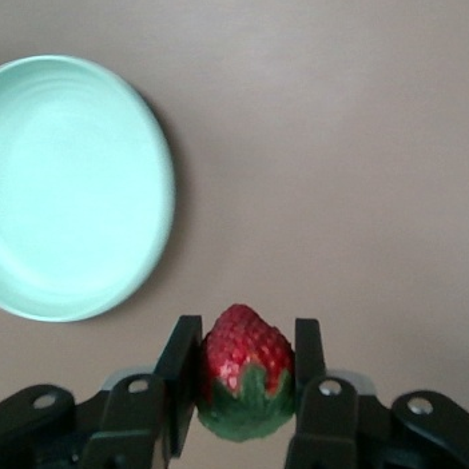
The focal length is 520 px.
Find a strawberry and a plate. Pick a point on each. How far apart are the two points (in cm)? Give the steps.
Strawberry: pixel (246, 356), depth ≈ 13.4 cm
Plate: pixel (54, 179), depth ≈ 40.4 cm
Difference in the image plane ≈ 17.3 cm
Depth difference = 40.4 - 13.4 = 27.0 cm
Distance = √(difference in the image plane² + depth difference²) = √(17.3² + 27.0²) = 32.1 cm
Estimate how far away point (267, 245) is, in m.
0.374
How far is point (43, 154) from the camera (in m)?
0.406
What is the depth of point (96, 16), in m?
0.398
